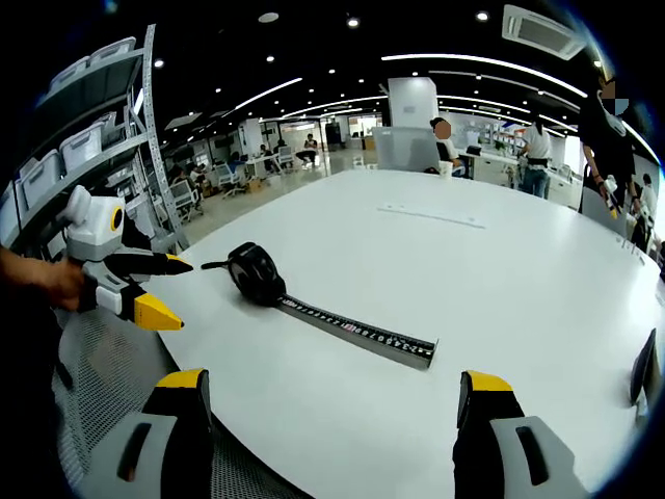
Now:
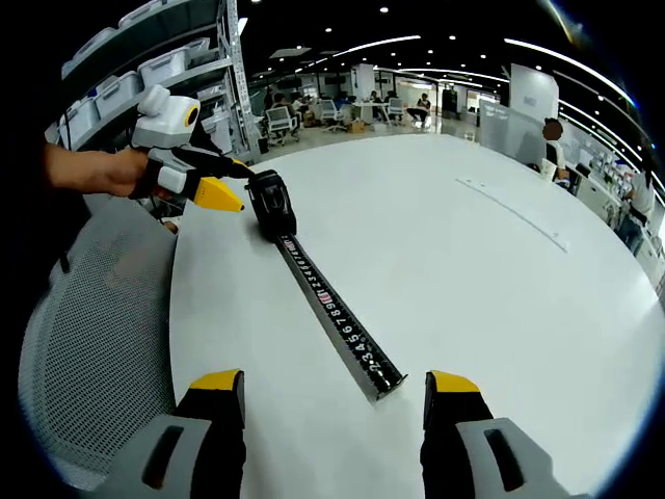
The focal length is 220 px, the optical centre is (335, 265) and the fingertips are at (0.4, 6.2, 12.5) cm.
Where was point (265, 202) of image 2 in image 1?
[258, 271]
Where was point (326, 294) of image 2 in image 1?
[349, 325]
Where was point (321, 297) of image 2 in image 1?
[348, 329]
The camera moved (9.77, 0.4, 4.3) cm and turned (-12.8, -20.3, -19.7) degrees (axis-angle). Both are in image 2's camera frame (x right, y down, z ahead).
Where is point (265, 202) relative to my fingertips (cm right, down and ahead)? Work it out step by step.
In image 1: (258, 271)
Lens distortion: small
With the camera's turn undone = (258, 271) rotated by (12.8, 20.3, 19.7) degrees = (348, 210)
Shift in x = 348 - 265 = 83 px
Pixels from centre = 348 - 335 = 13 px
Depth = (focal length * move right - pixels from centre * move ahead) / shift = (220 * 9.77 - 13 * 4.3) / 83 = (2149.4 - 55.9) / 83 = 2093.5 / 83 = 25.2 cm
Right of the camera ≈ -8.6 cm
Down from the camera ≈ -7.7 cm
From the fingertips = (right, down, depth) - fingertips = (-8.6, -7.7, 25.2) - (0.4, 6.2, 12.5) = (-9.0, -13.9, 12.7) cm
Between the fingers? no
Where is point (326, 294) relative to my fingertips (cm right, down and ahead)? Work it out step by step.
In image 1: (349, 325)
Lens distortion: small
With the camera's turn undone = (349, 325) rotated by (12.8, 20.3, 19.7) degrees = (415, 292)
Shift in x = 415 - 326 = 89 px
Pixels from centre = 415 - 335 = 80 px
Depth = (focal length * move right - pixels from centre * move ahead) / shift = (220 * 9.77 - 80 * 4.3) / 89 = (2149.4 - 344) / 89 = 1805.4 / 89 = 20.3 cm
Right of the camera = (x - centre x) * depth / focal length = (326 - 335) * 20.3 / 220 = -0.8 cm
Down from the camera = (y - centre y) * depth / focal length = (294 - 265) * 20.3 / 220 = 2.7 cm
From the fingertips = (right, down, depth) - fingertips = (-0.8, 2.7, 20.3) - (0.4, 6.2, 12.5) = (-1.2, -3.5, 7.8) cm
Between the fingers? no
